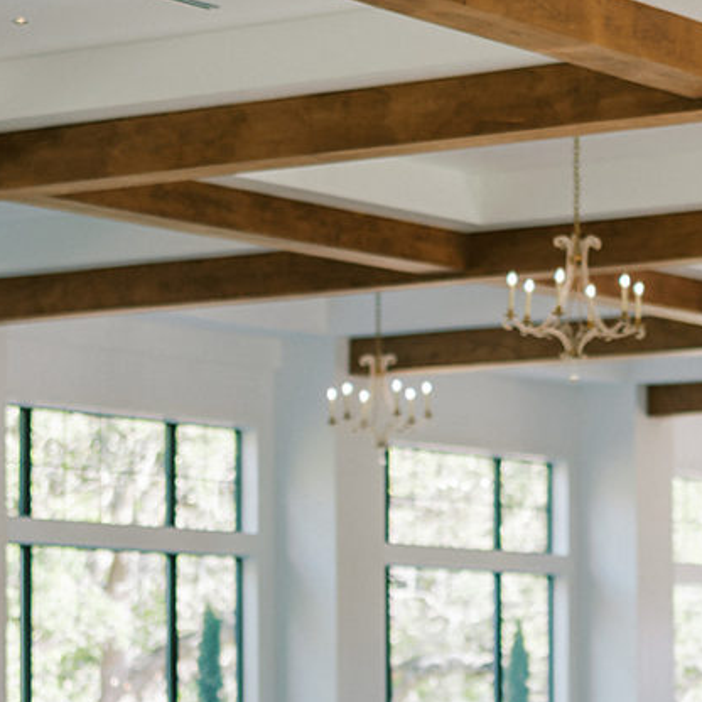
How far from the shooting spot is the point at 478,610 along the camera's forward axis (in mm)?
20433

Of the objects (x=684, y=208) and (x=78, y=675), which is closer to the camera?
(x=684, y=208)

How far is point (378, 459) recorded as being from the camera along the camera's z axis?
60.7ft

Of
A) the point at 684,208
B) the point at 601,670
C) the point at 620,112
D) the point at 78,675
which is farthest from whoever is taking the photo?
the point at 601,670

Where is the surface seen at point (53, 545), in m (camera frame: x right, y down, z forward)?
(-2.04, 1.34, 17.06)

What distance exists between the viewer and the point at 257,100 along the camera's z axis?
10.5 m

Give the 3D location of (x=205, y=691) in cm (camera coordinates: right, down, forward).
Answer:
(-106, 248, 1803)

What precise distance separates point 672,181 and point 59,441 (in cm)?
599

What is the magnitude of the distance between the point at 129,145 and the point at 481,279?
3422 mm

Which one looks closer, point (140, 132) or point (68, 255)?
point (140, 132)

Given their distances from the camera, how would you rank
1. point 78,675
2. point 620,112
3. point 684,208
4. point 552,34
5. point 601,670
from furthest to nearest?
point 601,670 → point 78,675 → point 684,208 → point 620,112 → point 552,34

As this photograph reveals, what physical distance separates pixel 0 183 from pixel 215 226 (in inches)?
52.2

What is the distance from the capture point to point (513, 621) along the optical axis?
20801mm

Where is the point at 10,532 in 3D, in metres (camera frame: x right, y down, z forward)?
(-2.27, 1.22, 16.68)

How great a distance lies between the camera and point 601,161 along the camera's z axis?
42.5ft

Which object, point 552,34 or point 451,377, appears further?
point 451,377

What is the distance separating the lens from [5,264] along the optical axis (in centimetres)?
1516

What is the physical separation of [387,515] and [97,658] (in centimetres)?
308

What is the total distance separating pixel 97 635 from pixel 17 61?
720 cm

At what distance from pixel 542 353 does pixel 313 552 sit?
7.90 ft

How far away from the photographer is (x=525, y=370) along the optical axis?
1988 centimetres

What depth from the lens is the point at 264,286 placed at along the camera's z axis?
14667 millimetres

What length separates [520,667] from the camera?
2083 centimetres
